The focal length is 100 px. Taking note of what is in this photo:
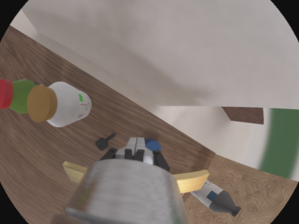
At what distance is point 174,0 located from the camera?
0.412 ft

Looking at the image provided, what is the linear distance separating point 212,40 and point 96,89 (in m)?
0.296

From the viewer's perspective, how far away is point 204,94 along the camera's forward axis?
1.422ft

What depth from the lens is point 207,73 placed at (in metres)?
0.304

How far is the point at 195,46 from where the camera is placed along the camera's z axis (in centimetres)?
23.1

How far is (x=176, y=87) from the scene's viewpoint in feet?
1.726

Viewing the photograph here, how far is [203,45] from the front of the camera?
0.698ft

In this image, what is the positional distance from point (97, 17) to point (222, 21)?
427 mm

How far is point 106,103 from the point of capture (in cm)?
18.5

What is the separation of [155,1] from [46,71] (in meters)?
0.299

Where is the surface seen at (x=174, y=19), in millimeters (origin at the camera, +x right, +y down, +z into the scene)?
(63, -236, 181)

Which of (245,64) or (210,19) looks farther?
(245,64)

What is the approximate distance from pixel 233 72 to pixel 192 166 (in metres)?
0.326

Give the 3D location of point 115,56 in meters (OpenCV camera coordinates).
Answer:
(-0.199, -0.325, 0.520)

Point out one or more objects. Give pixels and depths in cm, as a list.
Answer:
- bottle (58,103): 6.6 cm
- cap (152,144): 20.2 cm
- key (104,142): 18.3 cm

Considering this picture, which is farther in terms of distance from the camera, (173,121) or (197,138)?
(197,138)

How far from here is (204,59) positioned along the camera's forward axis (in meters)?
0.257

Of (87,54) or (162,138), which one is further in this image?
(87,54)
